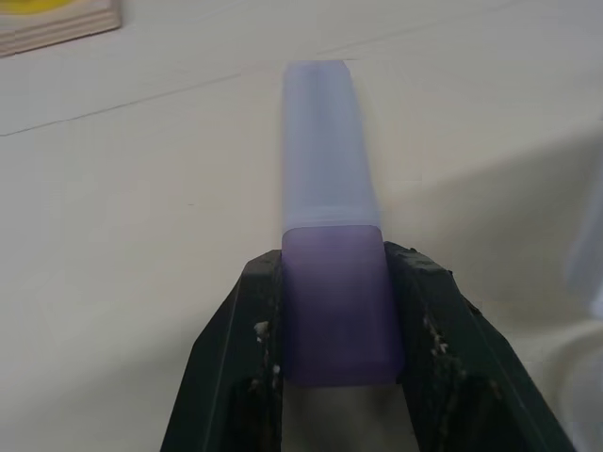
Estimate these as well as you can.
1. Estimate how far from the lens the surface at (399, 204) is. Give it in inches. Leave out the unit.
5.0
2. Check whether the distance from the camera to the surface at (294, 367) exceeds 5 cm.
Yes
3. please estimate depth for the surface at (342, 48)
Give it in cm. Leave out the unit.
18.3
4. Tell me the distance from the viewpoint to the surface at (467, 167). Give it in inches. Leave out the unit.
5.1
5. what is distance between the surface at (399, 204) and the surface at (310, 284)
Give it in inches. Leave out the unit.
2.2
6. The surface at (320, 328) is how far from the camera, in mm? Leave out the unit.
81
